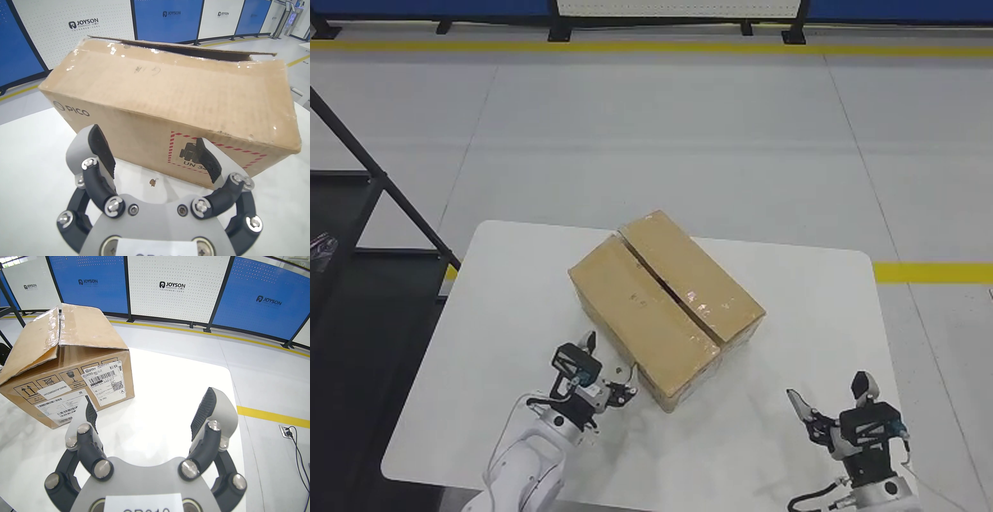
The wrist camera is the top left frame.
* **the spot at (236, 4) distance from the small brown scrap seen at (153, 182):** 379.9 centimetres
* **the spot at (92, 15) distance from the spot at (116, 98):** 214.6 centimetres
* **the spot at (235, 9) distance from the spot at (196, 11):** 110.2 centimetres
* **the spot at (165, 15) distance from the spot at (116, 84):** 253.8 centimetres
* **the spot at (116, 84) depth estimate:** 14.0 centimetres
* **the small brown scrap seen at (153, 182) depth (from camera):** 22.8 centimetres
